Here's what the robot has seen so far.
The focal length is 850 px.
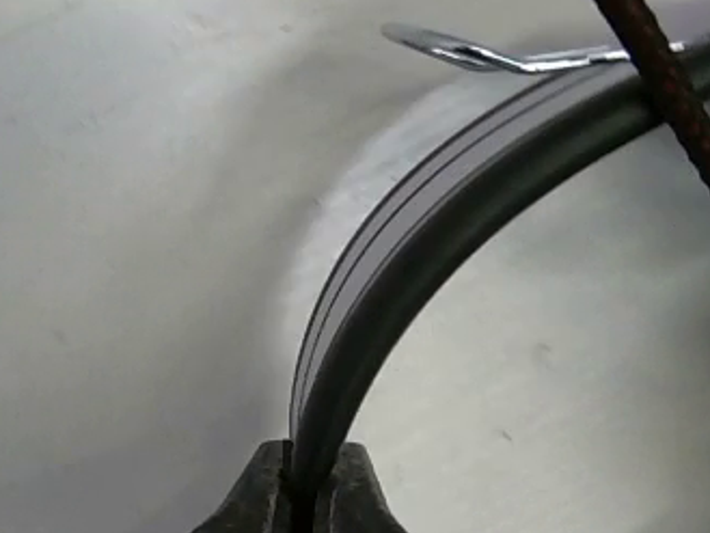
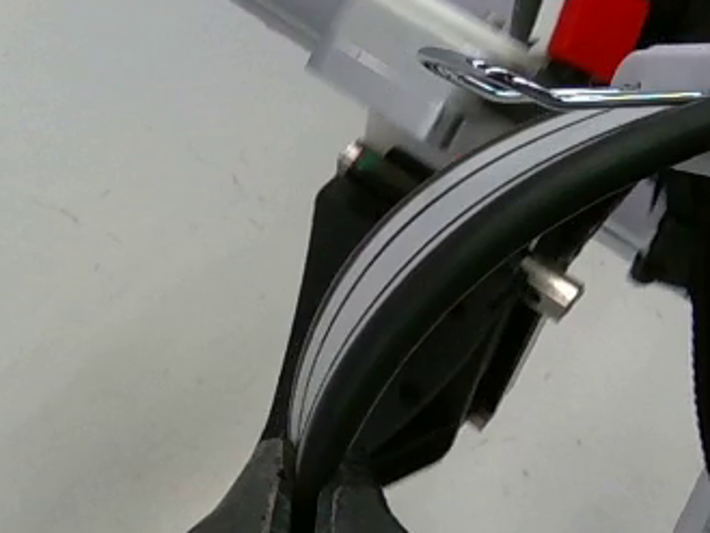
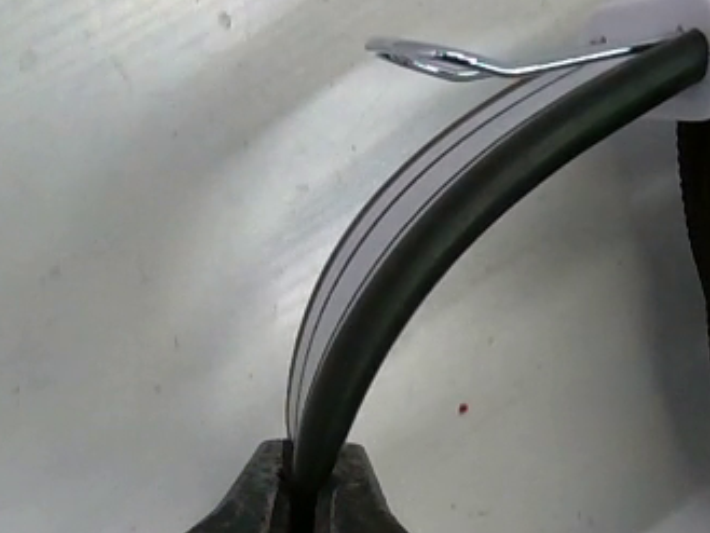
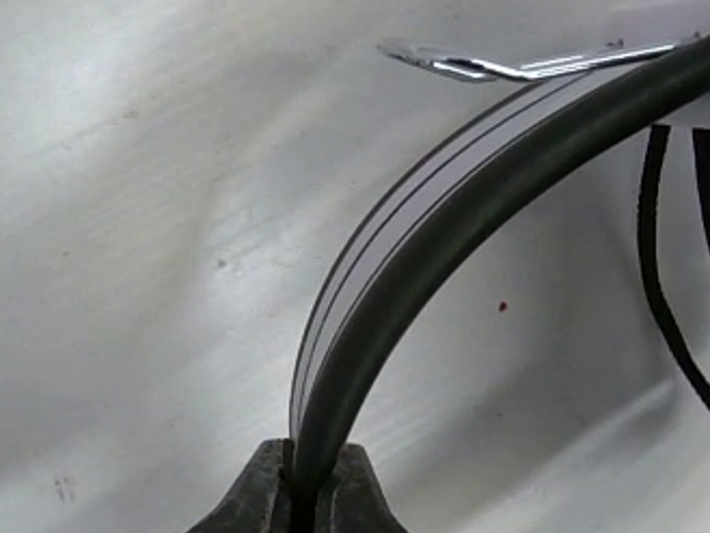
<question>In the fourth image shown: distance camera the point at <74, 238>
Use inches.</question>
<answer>6.3</answer>
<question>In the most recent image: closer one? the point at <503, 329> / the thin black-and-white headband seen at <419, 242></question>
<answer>thin black-and-white headband seen at <419, 242></answer>
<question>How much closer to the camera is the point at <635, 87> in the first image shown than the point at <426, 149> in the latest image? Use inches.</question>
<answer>3.0</answer>
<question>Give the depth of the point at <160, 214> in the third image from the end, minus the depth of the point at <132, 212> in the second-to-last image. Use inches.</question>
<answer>17.2</answer>
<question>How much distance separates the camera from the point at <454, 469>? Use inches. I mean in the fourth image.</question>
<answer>8.8</answer>
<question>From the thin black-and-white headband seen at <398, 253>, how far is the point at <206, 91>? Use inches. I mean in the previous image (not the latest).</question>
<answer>3.4</answer>
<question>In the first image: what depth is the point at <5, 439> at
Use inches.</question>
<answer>5.9</answer>
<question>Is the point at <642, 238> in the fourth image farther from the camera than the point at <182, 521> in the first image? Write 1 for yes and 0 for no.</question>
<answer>1</answer>
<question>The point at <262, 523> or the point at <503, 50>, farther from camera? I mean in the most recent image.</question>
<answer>point at <503, 50></answer>
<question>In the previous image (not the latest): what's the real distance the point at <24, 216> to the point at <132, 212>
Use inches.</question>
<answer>0.9</answer>
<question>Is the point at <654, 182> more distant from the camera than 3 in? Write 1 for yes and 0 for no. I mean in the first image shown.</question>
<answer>1</answer>
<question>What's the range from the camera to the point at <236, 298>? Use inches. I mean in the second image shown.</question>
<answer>23.4</answer>
